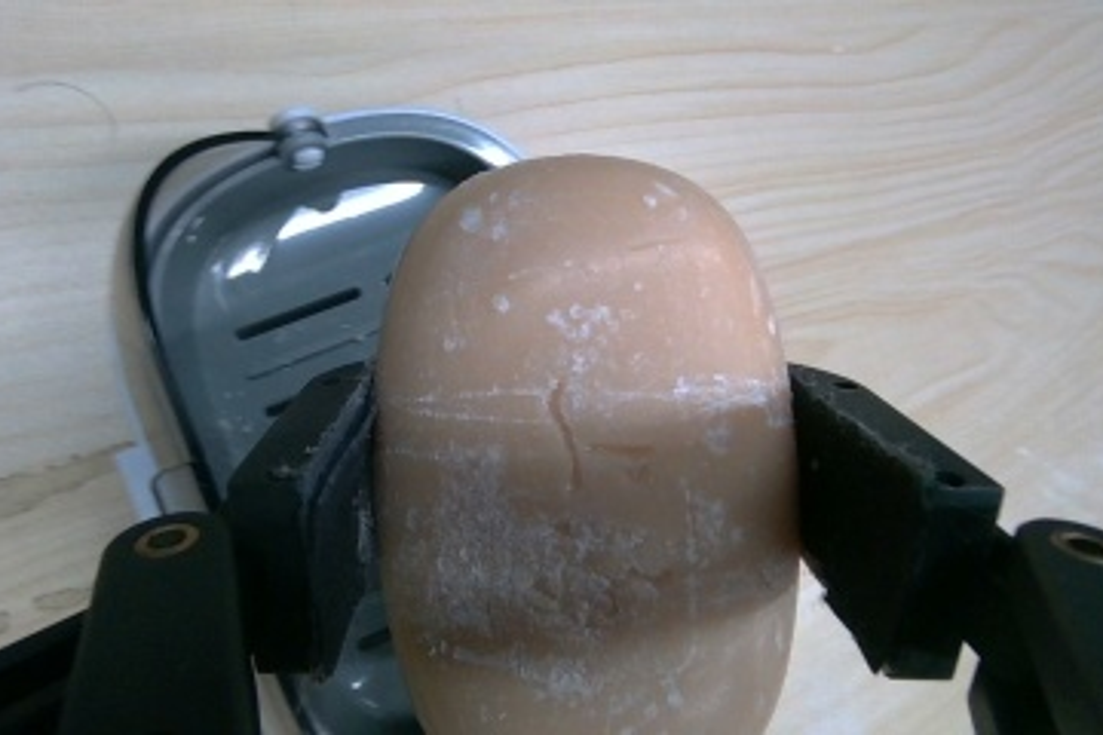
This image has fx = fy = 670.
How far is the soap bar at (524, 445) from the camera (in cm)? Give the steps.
True size ~ 5.2 cm
Edge pixels: (378, 445), (792, 445)
Size in the image = 792 - 378 = 414 px
Depth = focal length * true size / size in the image = 670 * 5.2 / 414 = 8.4 cm
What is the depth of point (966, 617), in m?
0.070
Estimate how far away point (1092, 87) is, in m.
0.335
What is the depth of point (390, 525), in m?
0.084
